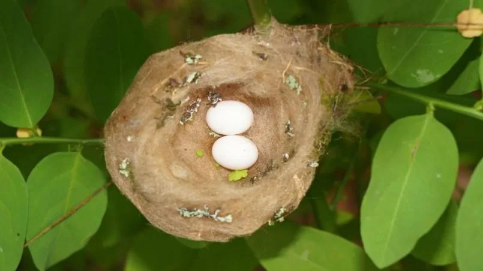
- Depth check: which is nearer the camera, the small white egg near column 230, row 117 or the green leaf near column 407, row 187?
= green leaf
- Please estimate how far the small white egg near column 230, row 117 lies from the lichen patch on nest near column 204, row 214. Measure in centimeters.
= 3
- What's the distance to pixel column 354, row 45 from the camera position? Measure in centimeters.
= 20
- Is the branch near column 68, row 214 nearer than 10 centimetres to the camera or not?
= No
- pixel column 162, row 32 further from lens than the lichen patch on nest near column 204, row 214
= Yes
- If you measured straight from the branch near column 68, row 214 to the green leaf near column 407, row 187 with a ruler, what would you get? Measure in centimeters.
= 9
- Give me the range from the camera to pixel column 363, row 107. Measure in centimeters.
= 19
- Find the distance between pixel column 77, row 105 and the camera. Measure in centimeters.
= 23
